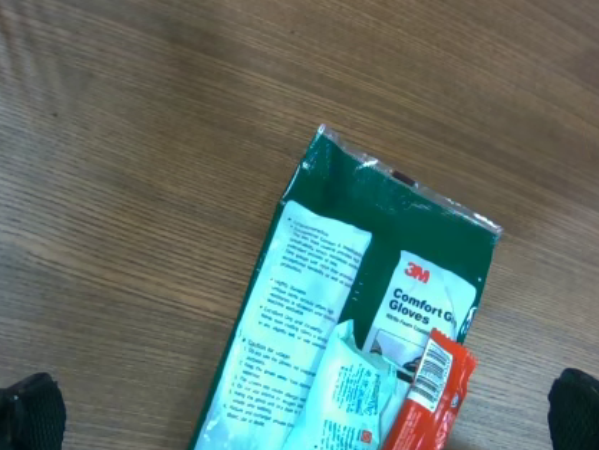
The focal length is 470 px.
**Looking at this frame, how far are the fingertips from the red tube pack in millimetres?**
That's about 147 mm.

